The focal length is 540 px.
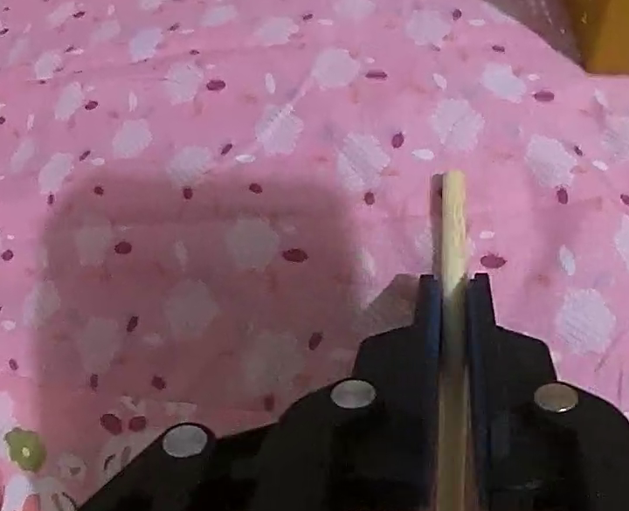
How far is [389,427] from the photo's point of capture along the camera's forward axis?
0.08m

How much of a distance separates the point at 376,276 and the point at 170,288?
57 mm

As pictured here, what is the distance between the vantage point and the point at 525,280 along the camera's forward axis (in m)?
0.13

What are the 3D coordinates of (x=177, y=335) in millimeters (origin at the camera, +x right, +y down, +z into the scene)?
(-37, 22, 141)

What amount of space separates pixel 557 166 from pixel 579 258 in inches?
1.12

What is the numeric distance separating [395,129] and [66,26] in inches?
6.32

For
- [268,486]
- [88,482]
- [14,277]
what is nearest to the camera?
[268,486]

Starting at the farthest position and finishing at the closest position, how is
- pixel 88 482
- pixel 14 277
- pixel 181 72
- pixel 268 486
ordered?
1. pixel 181 72
2. pixel 14 277
3. pixel 88 482
4. pixel 268 486

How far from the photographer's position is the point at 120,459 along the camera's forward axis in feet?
0.43

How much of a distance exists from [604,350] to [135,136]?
6.07 inches

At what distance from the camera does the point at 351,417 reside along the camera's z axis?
76 mm

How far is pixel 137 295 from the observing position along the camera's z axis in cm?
14.8

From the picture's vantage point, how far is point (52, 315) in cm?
15.1

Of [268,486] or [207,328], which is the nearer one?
[268,486]

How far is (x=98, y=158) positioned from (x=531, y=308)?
0.14m

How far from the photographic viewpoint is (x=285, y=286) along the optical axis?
141mm

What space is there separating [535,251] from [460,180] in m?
0.03

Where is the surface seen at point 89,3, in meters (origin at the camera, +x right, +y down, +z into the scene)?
(-0.109, -0.105, 0.212)

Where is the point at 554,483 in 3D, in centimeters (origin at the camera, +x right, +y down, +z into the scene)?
(3.0, 3.2, 6.3)

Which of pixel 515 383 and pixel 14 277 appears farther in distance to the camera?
pixel 14 277

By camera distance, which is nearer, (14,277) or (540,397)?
(540,397)

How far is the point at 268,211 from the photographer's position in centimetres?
15.0

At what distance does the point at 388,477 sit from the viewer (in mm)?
68
